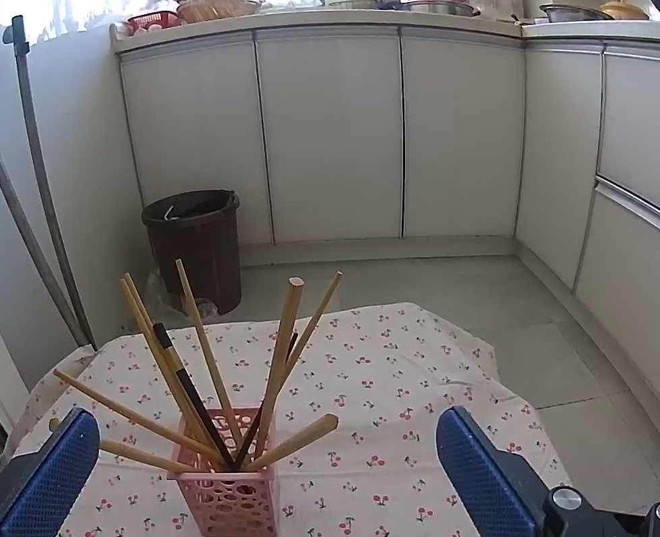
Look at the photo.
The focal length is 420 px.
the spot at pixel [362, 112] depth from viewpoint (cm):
114
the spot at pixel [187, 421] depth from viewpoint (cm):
30
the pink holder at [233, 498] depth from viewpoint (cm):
27
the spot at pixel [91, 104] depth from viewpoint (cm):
87
